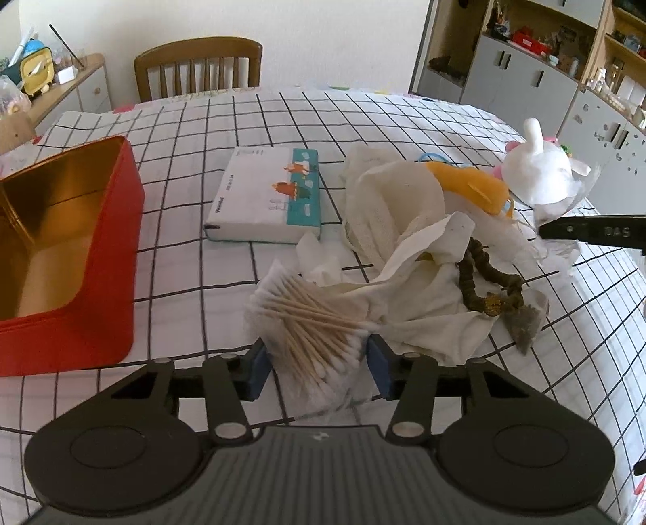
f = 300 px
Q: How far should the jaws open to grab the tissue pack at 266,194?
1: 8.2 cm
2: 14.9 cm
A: 1
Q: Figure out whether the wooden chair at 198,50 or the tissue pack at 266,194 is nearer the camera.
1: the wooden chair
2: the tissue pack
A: 2
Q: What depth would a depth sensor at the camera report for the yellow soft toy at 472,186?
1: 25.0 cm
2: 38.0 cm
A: 1
